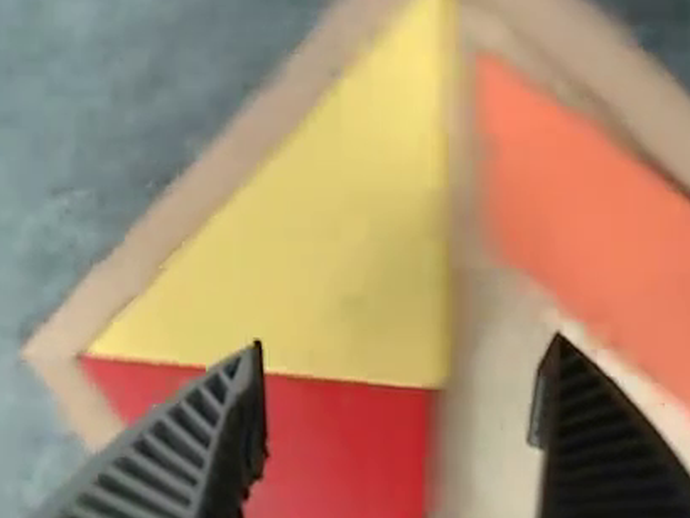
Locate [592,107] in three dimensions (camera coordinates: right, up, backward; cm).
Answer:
(4.2, 2.6, -13.0)

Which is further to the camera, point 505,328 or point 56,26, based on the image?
point 56,26

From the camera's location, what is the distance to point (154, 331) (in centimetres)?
15.1

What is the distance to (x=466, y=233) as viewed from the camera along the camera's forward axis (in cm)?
13.8

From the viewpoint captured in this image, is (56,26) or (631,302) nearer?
(631,302)

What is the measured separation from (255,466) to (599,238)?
0.07m

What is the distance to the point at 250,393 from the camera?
113mm

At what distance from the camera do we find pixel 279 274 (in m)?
0.14

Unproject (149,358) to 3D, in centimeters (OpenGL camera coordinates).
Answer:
(-3.9, -2.0, -15.1)

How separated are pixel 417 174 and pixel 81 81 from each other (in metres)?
0.07

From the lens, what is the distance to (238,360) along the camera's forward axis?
0.12 m

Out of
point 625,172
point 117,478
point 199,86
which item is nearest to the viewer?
point 117,478

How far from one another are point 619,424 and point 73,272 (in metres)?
0.11

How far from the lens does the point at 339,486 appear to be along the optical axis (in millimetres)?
144

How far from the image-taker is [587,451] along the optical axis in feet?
0.32

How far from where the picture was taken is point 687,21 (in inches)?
5.32

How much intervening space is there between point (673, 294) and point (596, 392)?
0.093 ft

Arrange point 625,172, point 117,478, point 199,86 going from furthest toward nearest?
point 199,86 → point 625,172 → point 117,478

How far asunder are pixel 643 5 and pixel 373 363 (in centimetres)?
8.0

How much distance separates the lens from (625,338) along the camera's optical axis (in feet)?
0.43

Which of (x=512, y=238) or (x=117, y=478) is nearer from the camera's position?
(x=117, y=478)

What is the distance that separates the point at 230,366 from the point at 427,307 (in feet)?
0.14

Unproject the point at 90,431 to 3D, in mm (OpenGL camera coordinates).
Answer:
(-52, -35, -154)
